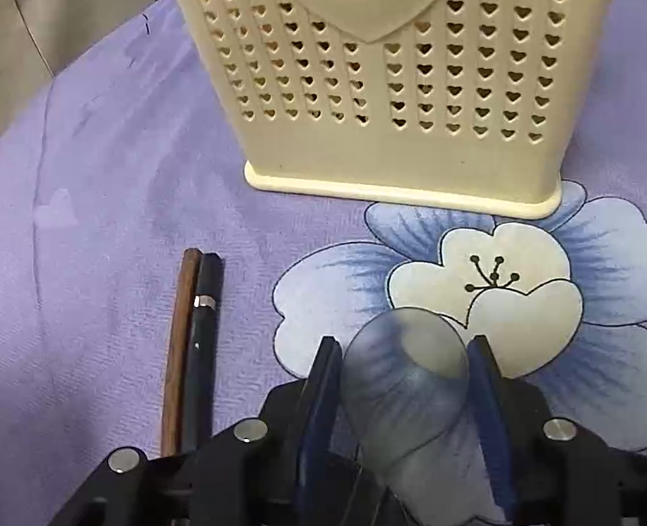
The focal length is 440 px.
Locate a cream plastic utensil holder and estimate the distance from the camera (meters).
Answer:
(389, 13), 0.102 meters

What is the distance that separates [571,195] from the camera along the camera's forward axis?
151 millimetres

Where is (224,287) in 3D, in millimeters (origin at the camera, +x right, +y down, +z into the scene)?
(-38, 9, 161)

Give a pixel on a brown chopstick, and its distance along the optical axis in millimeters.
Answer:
(176, 380), 138 millimeters

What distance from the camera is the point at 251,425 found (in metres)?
0.080

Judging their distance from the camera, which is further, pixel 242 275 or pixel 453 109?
pixel 242 275

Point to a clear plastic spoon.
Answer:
(410, 402)

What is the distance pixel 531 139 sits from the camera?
12.4 cm

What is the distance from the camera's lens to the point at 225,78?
0.466 feet

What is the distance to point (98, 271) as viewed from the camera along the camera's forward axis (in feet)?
0.590

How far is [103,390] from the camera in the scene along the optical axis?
14.6 cm

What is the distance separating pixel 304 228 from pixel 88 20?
920mm

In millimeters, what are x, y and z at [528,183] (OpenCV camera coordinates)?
(72, -28, 140)

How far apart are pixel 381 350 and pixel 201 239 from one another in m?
0.089

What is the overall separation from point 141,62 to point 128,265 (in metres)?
0.206

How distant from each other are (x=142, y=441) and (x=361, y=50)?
14.5cm

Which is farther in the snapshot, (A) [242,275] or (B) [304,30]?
(A) [242,275]

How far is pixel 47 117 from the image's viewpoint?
29.2cm

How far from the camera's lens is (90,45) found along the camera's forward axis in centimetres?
77.6

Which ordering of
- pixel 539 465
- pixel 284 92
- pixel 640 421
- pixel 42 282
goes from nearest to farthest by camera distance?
pixel 539 465 < pixel 640 421 < pixel 284 92 < pixel 42 282

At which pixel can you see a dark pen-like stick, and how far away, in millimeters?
(203, 344), 144 millimeters
